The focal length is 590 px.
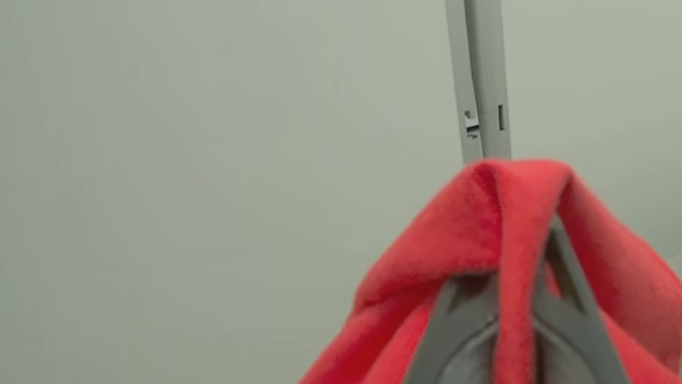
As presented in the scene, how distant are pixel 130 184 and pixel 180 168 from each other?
0.138 feet

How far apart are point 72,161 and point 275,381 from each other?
11.73 inches

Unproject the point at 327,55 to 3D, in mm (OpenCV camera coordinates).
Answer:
(-12, -137, 618)

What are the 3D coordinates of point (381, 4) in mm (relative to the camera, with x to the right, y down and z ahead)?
(42, -198, 631)

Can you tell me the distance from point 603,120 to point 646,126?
10.5cm

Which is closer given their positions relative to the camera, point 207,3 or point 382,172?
point 207,3

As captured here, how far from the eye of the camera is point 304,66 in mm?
611

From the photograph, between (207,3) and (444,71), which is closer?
(207,3)

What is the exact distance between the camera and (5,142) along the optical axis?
1.711 ft

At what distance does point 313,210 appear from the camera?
25.51 inches

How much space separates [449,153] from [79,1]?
39.3 centimetres

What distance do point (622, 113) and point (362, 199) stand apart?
44.1 centimetres

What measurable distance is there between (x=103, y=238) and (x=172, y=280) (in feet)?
0.231

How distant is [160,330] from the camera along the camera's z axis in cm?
60.4

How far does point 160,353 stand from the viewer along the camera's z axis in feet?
1.997

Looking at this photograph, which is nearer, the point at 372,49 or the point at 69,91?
the point at 69,91

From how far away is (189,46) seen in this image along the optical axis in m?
0.562

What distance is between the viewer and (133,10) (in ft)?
1.764

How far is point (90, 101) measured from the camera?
21.28 inches

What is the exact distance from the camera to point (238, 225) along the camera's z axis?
616mm

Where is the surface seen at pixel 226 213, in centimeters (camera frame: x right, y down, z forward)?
(-10.5, 2.1, 60.9)
